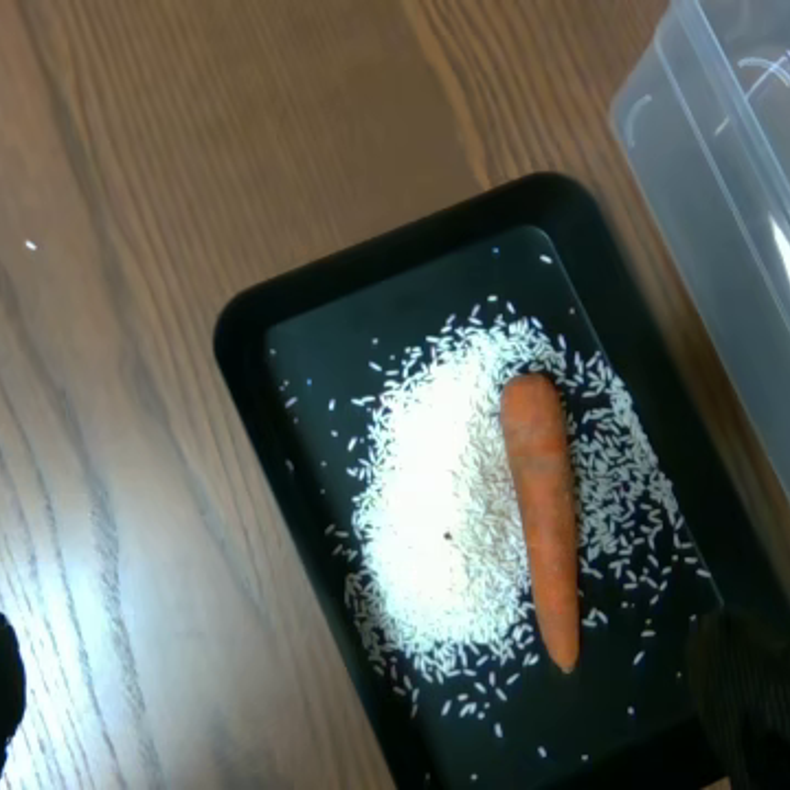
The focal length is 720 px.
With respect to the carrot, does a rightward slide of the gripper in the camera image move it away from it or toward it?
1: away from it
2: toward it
2
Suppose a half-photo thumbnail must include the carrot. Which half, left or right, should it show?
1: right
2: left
1
